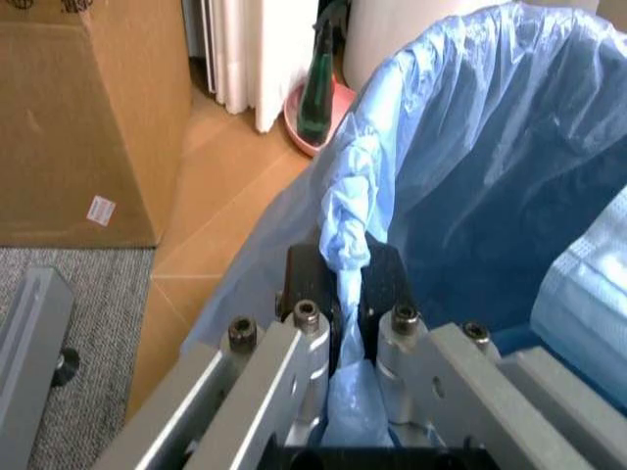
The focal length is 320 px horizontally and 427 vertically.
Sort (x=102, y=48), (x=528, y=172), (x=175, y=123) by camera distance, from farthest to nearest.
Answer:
1. (x=175, y=123)
2. (x=102, y=48)
3. (x=528, y=172)

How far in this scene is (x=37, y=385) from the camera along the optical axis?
376 mm

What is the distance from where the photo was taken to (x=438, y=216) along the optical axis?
8.55 inches

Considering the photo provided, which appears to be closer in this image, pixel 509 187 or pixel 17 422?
pixel 509 187

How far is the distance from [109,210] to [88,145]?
0.093 m

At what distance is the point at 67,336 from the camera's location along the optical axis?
0.464 m

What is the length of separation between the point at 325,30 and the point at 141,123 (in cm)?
34.7

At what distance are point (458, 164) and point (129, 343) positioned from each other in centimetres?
48.1

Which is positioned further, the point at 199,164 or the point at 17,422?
the point at 199,164

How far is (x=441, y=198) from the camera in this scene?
20.7cm

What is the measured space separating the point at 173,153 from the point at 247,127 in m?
0.186

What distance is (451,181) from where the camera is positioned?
0.197 metres

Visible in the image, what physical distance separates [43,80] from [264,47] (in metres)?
0.361

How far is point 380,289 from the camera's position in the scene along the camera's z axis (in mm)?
96

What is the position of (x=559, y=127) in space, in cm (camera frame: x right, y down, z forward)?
(13.6, -4.5, 17.1)

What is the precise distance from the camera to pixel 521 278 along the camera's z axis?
0.751 ft

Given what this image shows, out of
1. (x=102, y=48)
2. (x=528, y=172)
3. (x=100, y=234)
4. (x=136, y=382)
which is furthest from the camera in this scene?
(x=100, y=234)

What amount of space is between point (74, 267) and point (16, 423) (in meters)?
0.212

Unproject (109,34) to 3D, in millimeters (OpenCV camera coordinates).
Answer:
(-228, -174, 357)

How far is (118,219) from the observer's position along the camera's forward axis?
48.9 cm

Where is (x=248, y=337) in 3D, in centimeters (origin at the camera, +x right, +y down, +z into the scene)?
(-1.8, 2.1, 9.0)

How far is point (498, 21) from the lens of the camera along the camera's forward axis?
0.461 feet
